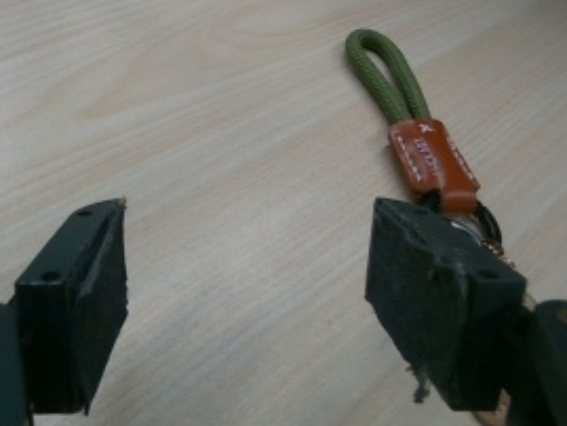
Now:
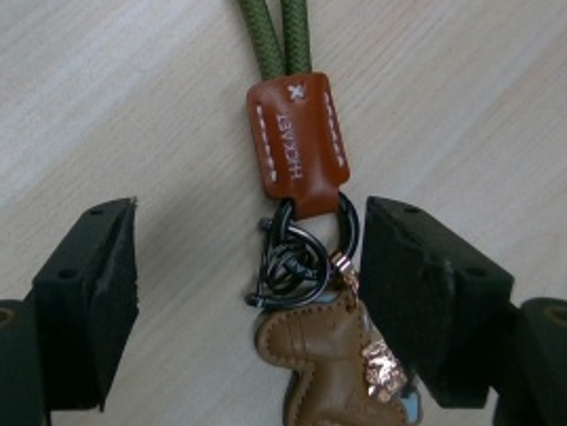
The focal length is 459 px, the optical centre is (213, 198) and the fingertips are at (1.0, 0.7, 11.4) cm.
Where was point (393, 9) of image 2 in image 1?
[482, 111]
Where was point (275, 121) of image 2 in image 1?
[413, 142]
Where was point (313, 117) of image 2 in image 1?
[441, 145]
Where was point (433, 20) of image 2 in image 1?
[515, 119]
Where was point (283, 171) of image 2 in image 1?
[426, 171]
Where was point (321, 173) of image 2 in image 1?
[456, 182]
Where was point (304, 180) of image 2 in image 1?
[444, 180]
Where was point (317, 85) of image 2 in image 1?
[439, 127]
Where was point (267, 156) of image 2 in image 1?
[410, 167]
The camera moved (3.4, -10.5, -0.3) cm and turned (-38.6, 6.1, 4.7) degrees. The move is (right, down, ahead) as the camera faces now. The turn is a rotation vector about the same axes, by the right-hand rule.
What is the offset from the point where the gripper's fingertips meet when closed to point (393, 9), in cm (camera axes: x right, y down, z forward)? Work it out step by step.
Same point in image 1: (482, 111)
Lens distortion: small
Corrected for the turn = (482, 111) rotated by (38.6, -6.1, -4.7) degrees = (507, -346)
Parallax in y = -346 - 9 = -355 px
Pixels from centre = -346 - 198 = -544 px
Depth = (focal length × move down - pixels from centre × move ahead) / parallax = (459 × (-10.5) - (-544) × (-0.3)) / (-355) = (-4819.5 - 163.2) / (-355) = -4982.7 / (-355) = 14.0 cm
Right of the camera = (x - centre x) × depth / focal length = (393 - 213) × 14.0 / 459 = 5.5 cm
Down from the camera = (y - centre y) × depth / focal length = (9 - 198) × 14.0 / 459 = -5.8 cm
Offset = (right, down, depth) - fingertips = (5.5, -5.8, 14.0) - (1.0, 0.7, 11.4) = (4.5, -6.5, 2.6) cm
Between the fingers? no
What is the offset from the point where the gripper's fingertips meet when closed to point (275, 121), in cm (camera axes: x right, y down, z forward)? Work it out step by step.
Same point in image 1: (413, 142)
Lens distortion: small
Corrected for the turn = (413, 142) rotated by (38.6, -6.1, -4.7) degrees = (403, -280)
Parallax in y = -280 - 121 = -401 px
Pixels from centre = -280 - 198 = -478 px
Depth = (focal length × move down - pixels from centre × move ahead) / parallax = (459 × (-10.5) - (-478) × (-0.3)) / (-401) = (-4819.5 - 143.4) / (-401) = -4962.9 / (-401) = 12.4 cm
Right of the camera = (x - centre x) × depth / focal length = (275 - 213) × 12.4 / 459 = 1.7 cm
Down from the camera = (y - centre y) × depth / focal length = (121 - 198) × 12.4 / 459 = -2.1 cm
Offset = (right, down, depth) - fingertips = (1.7, -2.1, 12.4) - (1.0, 0.7, 11.4) = (0.7, -2.8, 1.0) cm
Between the fingers? no
